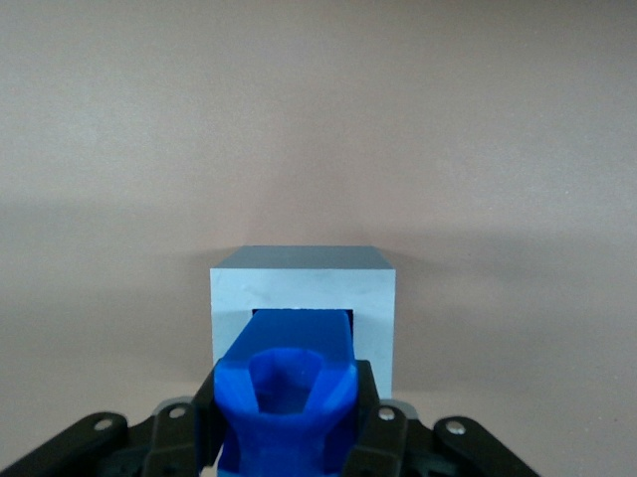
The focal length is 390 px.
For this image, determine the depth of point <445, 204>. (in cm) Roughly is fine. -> approx. 26 cm
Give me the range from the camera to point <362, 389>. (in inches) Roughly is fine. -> approx. 5 in
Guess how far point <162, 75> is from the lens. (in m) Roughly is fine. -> approx. 0.25 m
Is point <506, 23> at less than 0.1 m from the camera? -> no
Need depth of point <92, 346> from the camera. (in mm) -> approx. 268 mm
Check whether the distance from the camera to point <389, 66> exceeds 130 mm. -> yes
